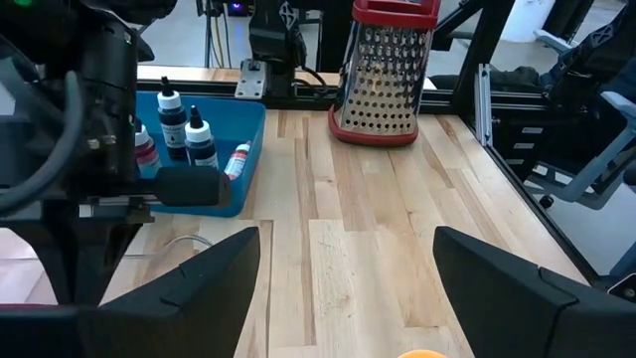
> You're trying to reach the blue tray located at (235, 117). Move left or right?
Looks like left.
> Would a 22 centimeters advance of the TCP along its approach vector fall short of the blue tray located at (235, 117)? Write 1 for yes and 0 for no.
1
